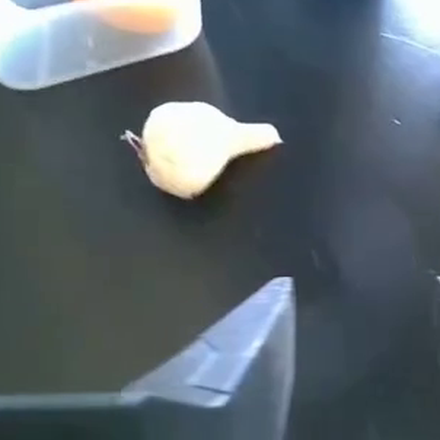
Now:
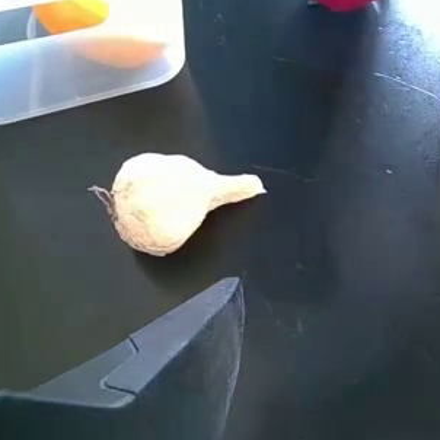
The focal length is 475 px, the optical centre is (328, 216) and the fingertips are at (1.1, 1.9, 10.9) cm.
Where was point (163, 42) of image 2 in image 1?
[178, 9]
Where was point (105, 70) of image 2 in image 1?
[127, 36]
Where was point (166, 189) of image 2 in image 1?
[190, 136]
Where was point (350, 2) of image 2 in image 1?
out of view
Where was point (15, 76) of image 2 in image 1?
[46, 41]
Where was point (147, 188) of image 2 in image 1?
[173, 135]
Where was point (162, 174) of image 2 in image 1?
[187, 121]
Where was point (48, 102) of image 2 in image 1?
[77, 68]
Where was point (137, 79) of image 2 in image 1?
[157, 45]
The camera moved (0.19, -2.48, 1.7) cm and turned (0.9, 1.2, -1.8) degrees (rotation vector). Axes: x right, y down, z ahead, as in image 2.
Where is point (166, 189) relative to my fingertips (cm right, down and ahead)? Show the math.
In image 1: (190, 136)
Lens distortion: small
Corrected for the turn = (190, 136) rotated by (-0.9, -1.2, 1.8) degrees = (182, 139)
Shift in y = 139 - 189 = -50 px
Pixels from centre = 139 - 216 = -77 px
Depth = (focal length * move down - pixels from centre * move ahead) / shift = (475 * (-2.48) - (-77) * 1.7) / (-50) = (-1178 - (-130.9)) / (-50) = -1047.1 / (-50) = 20.9 cm
Right of the camera = (x - centre x) * depth / focal length = (166 - 328) * 20.9 / 475 = -7.1 cm
Down from the camera = (y - centre y) * depth / focal length = (189 - 216) * 20.9 / 475 = -1.2 cm
Offset = (right, down, depth) - fingertips = (-7.1, -1.2, 20.9) - (1.1, 1.9, 10.9) = (-8.2, -3.1, 10.0) cm
If I closed now, would that point be between the fingertips? no
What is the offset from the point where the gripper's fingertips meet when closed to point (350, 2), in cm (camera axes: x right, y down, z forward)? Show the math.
In image 1: out of view, so can't triangulate
Estimated depth ≈ 30.4 cm
Right of the camera = (x - centre x) * depth / focal length = (350 - 328) * 30.4 / 475 = 1.4 cm
Down from the camera = (y - centre y) * depth / focal length = (2 - 216) * 30.4 / 475 = -13.7 cm
Offset = (right, down, depth) - fingertips = (1.4, -13.7, 30.4) - (1.1, 1.9, 10.9) = (0.3, -15.6, 19.5) cm
If I closed now, would that point be between the fingertips? no
